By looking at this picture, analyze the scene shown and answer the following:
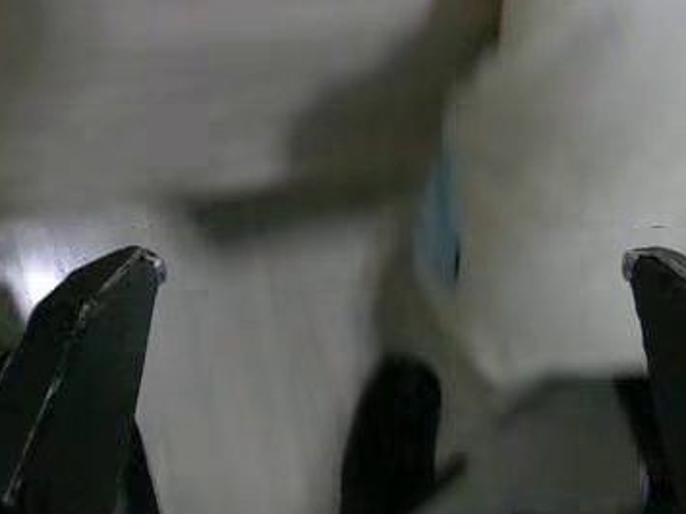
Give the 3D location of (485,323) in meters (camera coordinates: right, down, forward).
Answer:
(0.043, 0.020, 0.238)

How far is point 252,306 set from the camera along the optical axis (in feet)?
1.905

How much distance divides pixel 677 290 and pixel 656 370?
0.012 m

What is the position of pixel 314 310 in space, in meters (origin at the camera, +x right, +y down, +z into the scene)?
(-0.021, 0.040, 0.605)

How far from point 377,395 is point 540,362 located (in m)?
0.395

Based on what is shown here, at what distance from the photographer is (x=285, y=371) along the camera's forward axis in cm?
61.6

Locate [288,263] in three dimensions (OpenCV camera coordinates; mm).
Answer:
(-40, 4, 588)

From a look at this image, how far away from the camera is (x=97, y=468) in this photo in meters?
0.087

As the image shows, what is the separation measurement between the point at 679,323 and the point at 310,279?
50.4cm

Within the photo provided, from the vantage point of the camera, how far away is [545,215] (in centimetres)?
19.6

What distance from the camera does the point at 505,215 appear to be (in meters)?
0.198

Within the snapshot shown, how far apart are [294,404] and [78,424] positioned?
55.6 centimetres

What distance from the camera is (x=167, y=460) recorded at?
1.949 feet

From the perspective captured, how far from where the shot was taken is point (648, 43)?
155 mm

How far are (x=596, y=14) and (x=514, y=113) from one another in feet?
0.091

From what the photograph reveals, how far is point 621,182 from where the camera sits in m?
0.186

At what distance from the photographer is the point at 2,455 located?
7.1cm
